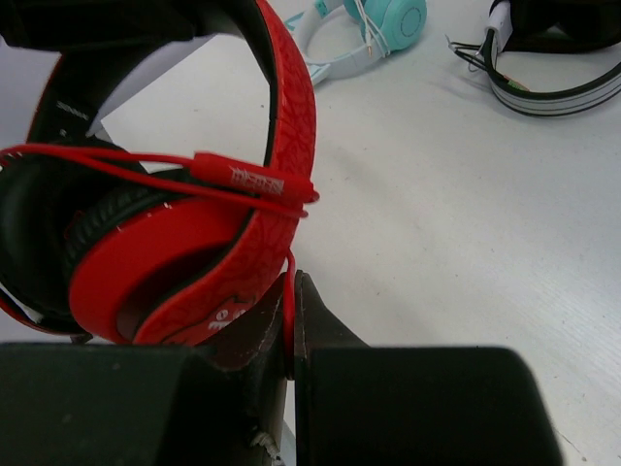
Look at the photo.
Seen from the camera, the spot at (x=268, y=222) lies at a depth of 134 mm.
The spot at (x=589, y=61) has a depth from the camera of 409 mm.
distance from the spot at (x=249, y=263) to the spot at (x=218, y=59) is roughly 610 mm
The distance from the camera to the spot at (x=218, y=59) is 642 mm.
When the spot at (x=267, y=351) and the spot at (x=257, y=218) are compared by camera distance, the farther is the spot at (x=257, y=218).
Of the spot at (x=249, y=263) and the spot at (x=483, y=292), the one in front from the camera's view is the spot at (x=249, y=263).
